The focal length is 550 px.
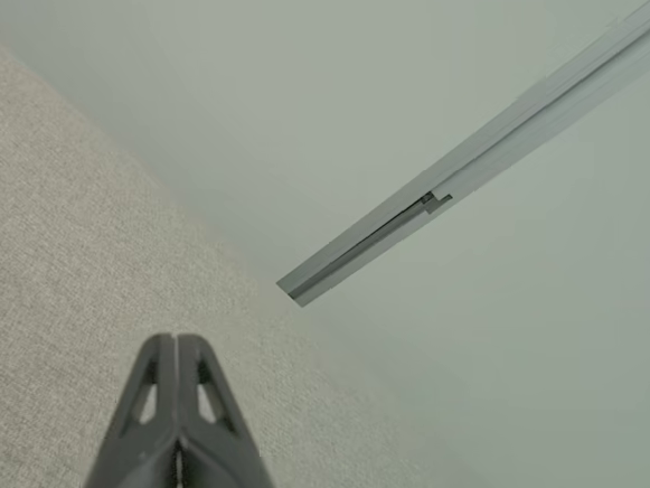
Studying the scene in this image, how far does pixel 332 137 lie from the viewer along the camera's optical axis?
0.732 metres

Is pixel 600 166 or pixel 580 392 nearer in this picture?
pixel 600 166

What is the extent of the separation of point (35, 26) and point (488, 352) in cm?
79.5

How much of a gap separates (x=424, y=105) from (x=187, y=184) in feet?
1.013

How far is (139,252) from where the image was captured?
31.9cm

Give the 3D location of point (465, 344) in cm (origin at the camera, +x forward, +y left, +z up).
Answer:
(91.6, -21.5, -15.9)

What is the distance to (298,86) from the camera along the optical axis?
696mm

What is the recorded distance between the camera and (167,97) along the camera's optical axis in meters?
0.679

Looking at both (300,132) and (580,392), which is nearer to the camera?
(300,132)

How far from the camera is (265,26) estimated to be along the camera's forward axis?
0.658 metres

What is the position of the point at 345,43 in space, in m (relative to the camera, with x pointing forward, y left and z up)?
(0.680, -0.019, 0.229)

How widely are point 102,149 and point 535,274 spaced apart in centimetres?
67.0

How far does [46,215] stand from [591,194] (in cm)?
73.1

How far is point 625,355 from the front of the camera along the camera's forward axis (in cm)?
94.9

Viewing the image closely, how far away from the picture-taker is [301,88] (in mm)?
698

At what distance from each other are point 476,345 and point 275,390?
636 millimetres

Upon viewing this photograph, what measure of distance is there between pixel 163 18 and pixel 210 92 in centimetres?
9.9

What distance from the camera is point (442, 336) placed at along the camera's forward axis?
2.976 ft

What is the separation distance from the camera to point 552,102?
0.754m

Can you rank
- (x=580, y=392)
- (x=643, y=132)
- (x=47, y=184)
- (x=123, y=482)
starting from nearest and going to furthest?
(x=123, y=482) < (x=47, y=184) < (x=643, y=132) < (x=580, y=392)

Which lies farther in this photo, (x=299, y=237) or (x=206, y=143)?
(x=299, y=237)

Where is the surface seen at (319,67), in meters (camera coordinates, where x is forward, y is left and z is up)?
(0.689, 0.010, 0.206)

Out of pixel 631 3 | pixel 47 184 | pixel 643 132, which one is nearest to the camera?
pixel 47 184
